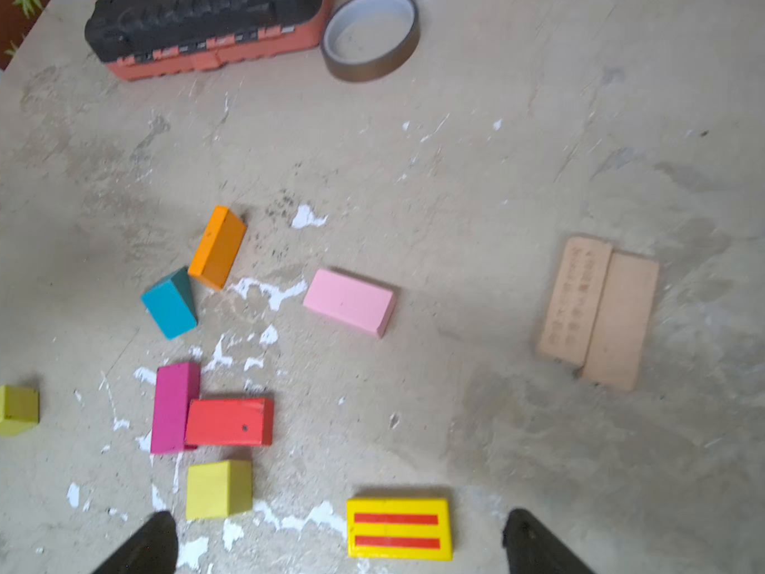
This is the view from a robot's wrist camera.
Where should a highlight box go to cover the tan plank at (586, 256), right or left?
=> right
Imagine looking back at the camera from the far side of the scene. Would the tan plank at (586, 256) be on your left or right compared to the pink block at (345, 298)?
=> left
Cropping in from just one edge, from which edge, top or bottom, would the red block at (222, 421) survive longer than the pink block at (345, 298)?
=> top
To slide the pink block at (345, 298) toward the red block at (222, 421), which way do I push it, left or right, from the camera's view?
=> left
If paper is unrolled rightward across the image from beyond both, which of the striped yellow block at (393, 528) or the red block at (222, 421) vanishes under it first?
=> the red block
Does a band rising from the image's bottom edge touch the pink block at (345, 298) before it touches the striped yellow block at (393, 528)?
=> no
